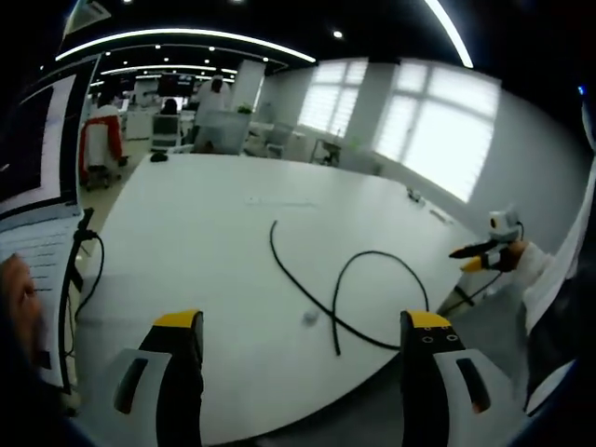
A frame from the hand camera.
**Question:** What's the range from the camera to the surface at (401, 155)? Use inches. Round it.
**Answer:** 92

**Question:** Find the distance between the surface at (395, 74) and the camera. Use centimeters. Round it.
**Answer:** 208

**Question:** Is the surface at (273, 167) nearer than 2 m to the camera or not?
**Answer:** Yes

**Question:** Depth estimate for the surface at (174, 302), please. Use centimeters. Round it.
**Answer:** 26

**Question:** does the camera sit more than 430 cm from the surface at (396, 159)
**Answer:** No

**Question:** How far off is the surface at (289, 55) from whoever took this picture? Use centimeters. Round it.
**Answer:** 351

